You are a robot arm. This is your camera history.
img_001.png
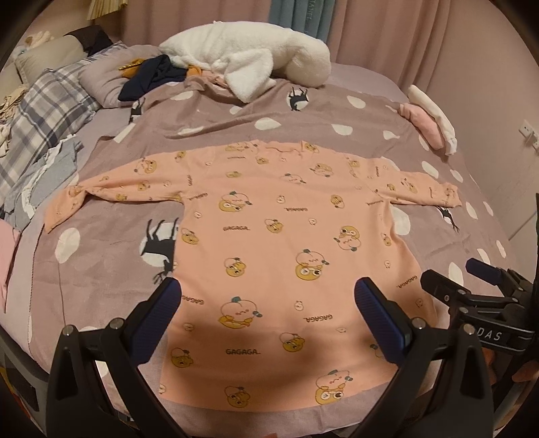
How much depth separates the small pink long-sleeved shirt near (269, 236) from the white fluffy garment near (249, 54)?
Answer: 170 mm
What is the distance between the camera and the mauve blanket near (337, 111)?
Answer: 525 mm
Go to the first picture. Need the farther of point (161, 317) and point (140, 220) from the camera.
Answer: Point (140, 220)
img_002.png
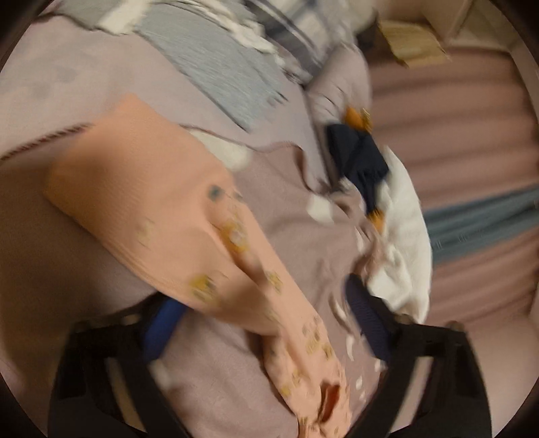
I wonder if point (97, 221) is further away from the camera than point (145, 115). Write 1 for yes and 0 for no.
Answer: 0
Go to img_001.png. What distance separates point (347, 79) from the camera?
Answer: 724 mm
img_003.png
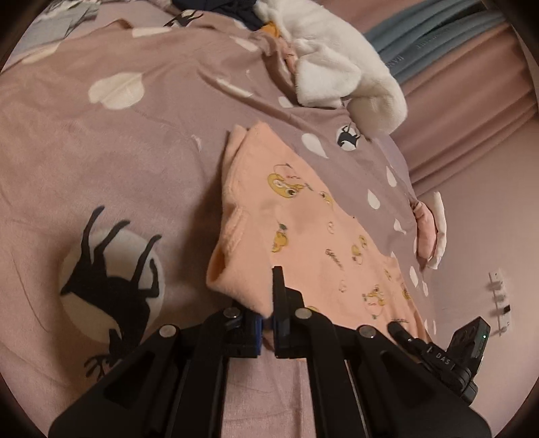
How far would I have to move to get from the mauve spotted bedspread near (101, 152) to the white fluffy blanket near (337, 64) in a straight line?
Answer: 470 mm
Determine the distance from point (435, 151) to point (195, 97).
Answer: 1606 mm
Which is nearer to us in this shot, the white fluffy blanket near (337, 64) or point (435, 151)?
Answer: The white fluffy blanket near (337, 64)
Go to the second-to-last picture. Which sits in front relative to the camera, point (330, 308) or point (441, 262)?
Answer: Point (330, 308)
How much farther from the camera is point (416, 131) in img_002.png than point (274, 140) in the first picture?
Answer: 489 mm
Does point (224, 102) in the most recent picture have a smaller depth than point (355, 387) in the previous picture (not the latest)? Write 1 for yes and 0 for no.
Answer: 1
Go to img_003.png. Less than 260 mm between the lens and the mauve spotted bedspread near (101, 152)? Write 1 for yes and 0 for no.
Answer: 1
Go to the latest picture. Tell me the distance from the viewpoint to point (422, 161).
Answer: 1182 mm
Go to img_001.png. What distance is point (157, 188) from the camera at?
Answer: 297 mm
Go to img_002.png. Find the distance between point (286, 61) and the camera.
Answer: 323 mm
